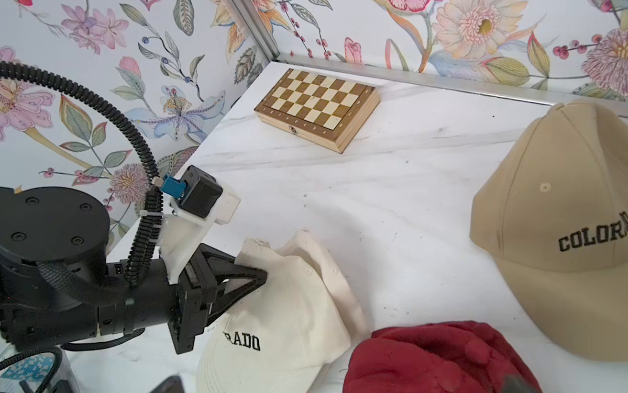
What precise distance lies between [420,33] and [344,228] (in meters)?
0.330

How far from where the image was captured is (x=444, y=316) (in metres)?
0.341

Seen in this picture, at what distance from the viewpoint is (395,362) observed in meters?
0.242

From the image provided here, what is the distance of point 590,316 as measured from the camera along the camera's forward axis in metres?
0.268

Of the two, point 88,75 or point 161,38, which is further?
point 161,38

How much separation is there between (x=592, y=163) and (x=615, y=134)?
0.209ft

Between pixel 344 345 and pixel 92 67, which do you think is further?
pixel 92 67

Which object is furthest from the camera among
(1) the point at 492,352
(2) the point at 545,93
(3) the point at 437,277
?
(2) the point at 545,93

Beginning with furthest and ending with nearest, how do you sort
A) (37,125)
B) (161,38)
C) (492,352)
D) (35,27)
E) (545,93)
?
(161,38) > (37,125) > (35,27) > (545,93) > (492,352)

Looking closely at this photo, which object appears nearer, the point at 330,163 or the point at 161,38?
the point at 330,163

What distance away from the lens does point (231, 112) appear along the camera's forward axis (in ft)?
2.580

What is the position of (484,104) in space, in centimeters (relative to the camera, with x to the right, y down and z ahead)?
(25.7, -12.8, 46.7)

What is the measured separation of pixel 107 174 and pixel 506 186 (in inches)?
29.79

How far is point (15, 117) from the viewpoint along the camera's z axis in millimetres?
610

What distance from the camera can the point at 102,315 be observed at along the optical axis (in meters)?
0.260

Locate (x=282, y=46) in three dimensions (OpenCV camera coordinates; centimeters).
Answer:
(-7.2, -34.5, 82.7)

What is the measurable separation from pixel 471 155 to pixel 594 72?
183 mm

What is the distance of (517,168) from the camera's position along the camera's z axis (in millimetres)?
291

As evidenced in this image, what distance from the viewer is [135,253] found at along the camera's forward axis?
270mm

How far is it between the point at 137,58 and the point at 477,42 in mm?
645

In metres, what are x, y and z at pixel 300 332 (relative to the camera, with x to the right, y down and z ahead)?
(-0.013, 0.134, 0.332)

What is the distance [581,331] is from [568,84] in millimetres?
325

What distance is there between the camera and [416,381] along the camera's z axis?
0.215m
